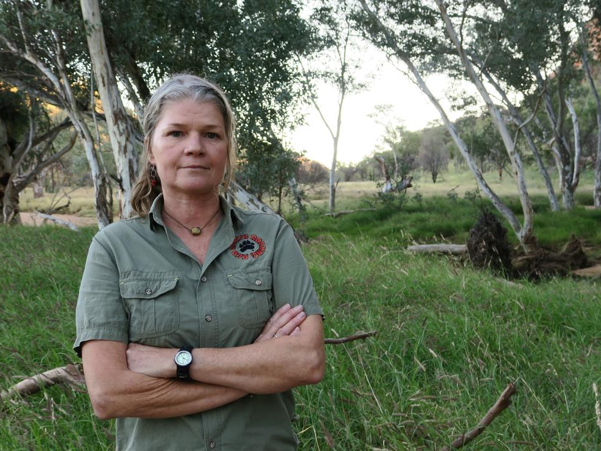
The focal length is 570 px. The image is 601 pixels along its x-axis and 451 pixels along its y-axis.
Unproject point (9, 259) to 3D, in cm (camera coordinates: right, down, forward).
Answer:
(-363, 43, 730)

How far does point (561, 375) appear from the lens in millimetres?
3525

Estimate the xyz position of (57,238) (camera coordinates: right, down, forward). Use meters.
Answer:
(-4.25, 0.23, 10.20)

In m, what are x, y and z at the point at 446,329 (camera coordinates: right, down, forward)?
(1.07, 0.76, 4.12)

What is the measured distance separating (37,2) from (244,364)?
956cm

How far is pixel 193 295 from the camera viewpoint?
6.25 feet

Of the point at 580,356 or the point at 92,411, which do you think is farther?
the point at 580,356

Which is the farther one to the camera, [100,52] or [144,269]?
[100,52]

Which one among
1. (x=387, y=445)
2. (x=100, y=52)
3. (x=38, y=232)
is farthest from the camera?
(x=38, y=232)

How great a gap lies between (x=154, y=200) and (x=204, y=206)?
0.18 meters

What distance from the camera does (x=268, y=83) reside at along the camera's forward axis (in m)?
10.5

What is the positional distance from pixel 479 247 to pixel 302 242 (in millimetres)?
3278

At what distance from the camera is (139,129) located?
11.2 meters

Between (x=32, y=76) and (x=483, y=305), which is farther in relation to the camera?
(x=32, y=76)

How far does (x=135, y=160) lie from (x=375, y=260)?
3.97 metres

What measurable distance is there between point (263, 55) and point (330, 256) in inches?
164

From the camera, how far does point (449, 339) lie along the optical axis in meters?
4.02

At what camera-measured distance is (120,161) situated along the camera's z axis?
8.54 meters

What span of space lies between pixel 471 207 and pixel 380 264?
495 inches

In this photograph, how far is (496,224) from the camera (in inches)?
378

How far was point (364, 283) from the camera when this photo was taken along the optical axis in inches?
230

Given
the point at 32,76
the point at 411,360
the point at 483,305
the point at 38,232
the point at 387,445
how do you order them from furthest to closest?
the point at 38,232
the point at 32,76
the point at 483,305
the point at 411,360
the point at 387,445

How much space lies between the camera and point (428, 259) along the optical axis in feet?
27.7
